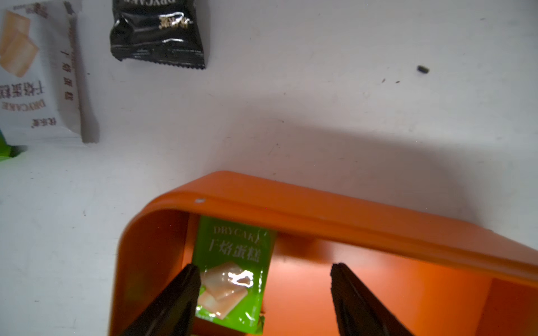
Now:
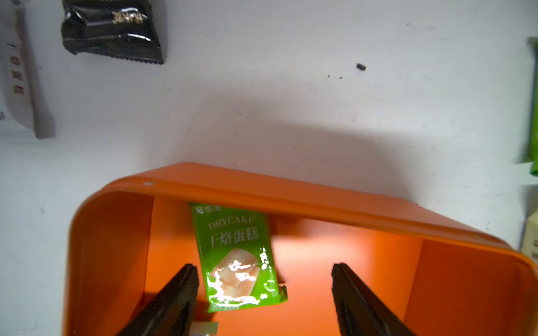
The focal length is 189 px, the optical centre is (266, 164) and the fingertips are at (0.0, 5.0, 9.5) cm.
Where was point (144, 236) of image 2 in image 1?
[181, 248]
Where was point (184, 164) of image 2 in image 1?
[222, 173]
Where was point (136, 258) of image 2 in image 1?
[171, 271]
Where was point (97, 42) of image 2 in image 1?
[142, 48]
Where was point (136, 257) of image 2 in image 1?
[171, 269]
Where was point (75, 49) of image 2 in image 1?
[121, 55]
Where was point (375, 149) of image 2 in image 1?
[436, 163]
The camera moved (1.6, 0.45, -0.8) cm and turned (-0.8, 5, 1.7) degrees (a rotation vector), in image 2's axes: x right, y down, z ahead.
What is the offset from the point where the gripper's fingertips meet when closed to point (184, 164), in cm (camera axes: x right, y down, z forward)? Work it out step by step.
Match in image 1: (222, 173)
Lens distortion: small
Without the rotation = (222, 173) rotated by (0.8, -5, -1.7) degrees = (204, 172)
Parallax in x = 204 - 184 = 20 px
Pixels from centre = 204 - 266 = -62 px
Depth = (focal length · move right - pixels from centre · move ahead) / parallax = (189 · 1.6 - (-62) · (-0.8)) / 20 = (302.4 - 49.6) / 20 = 252.8 / 20 = 12.6 cm
Right of the camera = (x - centre x) · depth / focal length = (184 - 266) · 12.6 / 189 = -5.5 cm
Down from the camera = (y - centre y) · depth / focal length = (164 - 164) · 12.6 / 189 = 0.0 cm
From the fingertips = (right, down, depth) - fingertips = (-5.5, 0.0, 12.6) - (0.0, 5.0, 9.5) = (-5.5, -5.0, 3.1) cm
If I closed now, would that point be between the fingertips? no
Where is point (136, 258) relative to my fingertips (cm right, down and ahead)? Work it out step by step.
Match in image 1: (171, 271)
Lens distortion: small
Without the rotation = (171, 271) rotated by (0.8, -5, -1.7) degrees = (154, 276)
Parallax in x = 154 - 136 = 18 px
Pixels from centre = 154 - 266 = -112 px
Depth = (focal length · move right - pixels from centre · move ahead) / parallax = (189 · 1.6 - (-112) · (-0.8)) / 18 = (302.4 - 89.6) / 18 = 212.8 / 18 = 11.8 cm
Right of the camera ≈ -8.2 cm
Down from the camera ≈ 5.5 cm
From the fingertips = (right, down, depth) - fingertips = (-8.2, 5.5, 11.8) - (0.0, 5.0, 9.5) = (-8.2, 0.5, 2.3) cm
If I closed now, would that point be between the fingertips? no
